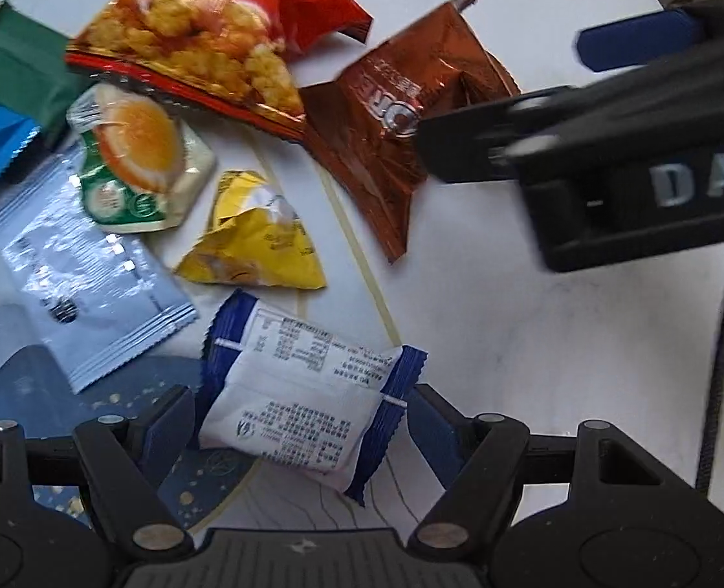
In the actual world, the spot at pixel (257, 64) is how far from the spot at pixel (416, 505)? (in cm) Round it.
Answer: Roughly 18 cm
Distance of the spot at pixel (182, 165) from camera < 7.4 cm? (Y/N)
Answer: N
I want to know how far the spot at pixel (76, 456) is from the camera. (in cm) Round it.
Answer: Roughly 8 cm
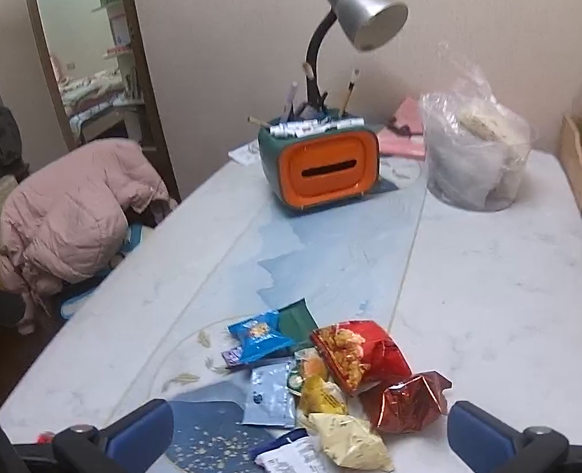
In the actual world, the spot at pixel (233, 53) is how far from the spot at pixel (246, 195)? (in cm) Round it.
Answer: Roughly 57 cm
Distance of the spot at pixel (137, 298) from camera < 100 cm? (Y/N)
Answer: Y
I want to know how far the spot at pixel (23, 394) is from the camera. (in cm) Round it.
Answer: Roughly 50 cm
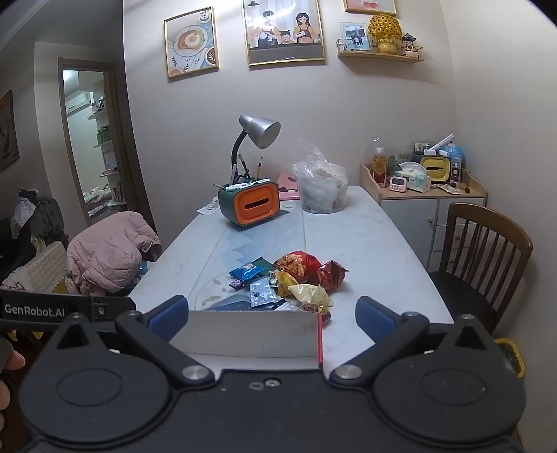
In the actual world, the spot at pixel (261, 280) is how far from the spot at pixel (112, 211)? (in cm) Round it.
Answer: Roughly 337 cm
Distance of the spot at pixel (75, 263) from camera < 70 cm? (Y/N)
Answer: N
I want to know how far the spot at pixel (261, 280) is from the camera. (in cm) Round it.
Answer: Roughly 60 cm
